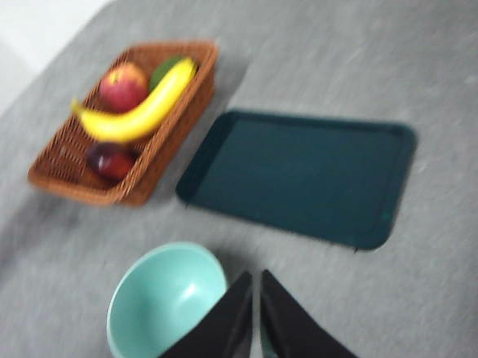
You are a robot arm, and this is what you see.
Could you tell me the side and height adjustment to line the gripper up with the teal ceramic bowl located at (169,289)?
Answer: left by 0.092m; down by 0.167m
From the fingertips, how far forward (along the gripper axis) is the teal ceramic bowl?
Answer: 0.228m
